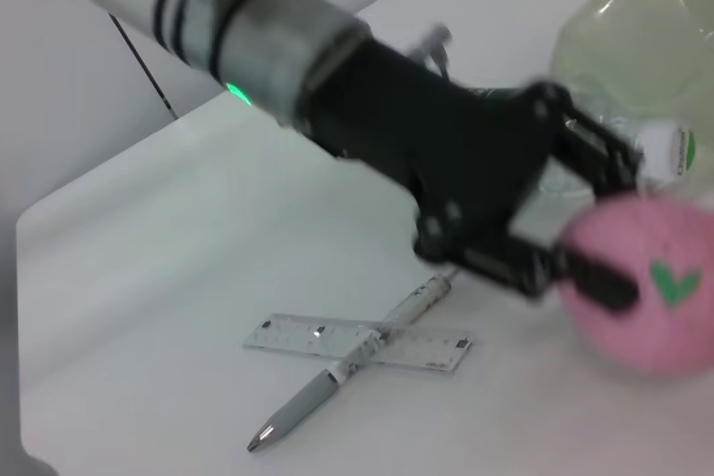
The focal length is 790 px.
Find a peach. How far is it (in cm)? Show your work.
Position in the image: (642, 290)
Edge pixels: (636, 196), (636, 366)
Span in the image = 366 − 196 = 170 px
Real span ≈ 6.4 cm
Depth = focal length × real span ÷ span in the image = 790 × 6.4 ÷ 170 = 29.7 cm
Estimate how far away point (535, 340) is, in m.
0.38
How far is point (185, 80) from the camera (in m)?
0.90
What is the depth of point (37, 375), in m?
0.56
